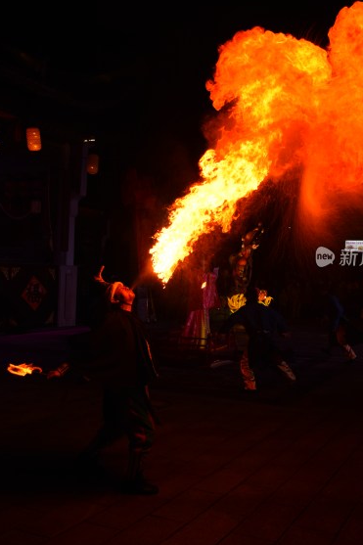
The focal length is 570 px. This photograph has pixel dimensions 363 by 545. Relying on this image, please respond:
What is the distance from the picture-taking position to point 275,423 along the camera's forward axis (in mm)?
7024

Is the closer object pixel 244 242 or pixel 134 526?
pixel 134 526

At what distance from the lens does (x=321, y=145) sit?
33.9 ft

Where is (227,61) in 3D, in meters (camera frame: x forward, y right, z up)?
(10.68, 0.88, 4.03)

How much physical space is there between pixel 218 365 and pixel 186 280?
1819 mm

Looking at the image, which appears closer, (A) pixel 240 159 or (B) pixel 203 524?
(B) pixel 203 524

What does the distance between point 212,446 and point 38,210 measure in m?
12.7

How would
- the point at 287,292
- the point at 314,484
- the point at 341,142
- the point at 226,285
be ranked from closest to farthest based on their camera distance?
1. the point at 314,484
2. the point at 341,142
3. the point at 226,285
4. the point at 287,292

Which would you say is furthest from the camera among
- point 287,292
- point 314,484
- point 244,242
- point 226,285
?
point 287,292

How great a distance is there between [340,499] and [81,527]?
6.76ft

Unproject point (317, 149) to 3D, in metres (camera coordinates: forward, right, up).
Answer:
(10.47, 2.55, 2.31)

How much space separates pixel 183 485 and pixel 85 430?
2.03 m

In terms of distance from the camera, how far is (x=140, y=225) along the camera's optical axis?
1794cm

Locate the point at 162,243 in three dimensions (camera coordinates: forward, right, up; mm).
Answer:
(9430, -306, 491)

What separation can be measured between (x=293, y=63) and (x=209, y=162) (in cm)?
235

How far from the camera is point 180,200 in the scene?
403 inches

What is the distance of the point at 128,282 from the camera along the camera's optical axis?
58.5ft

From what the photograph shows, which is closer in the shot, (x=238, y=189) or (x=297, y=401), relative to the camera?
(x=297, y=401)

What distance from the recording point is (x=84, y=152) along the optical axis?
17.8 m

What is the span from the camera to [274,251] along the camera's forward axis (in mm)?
21558

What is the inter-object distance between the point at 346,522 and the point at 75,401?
4.71 meters

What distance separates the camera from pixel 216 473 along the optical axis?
5.22 metres

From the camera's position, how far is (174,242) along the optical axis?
9412 millimetres
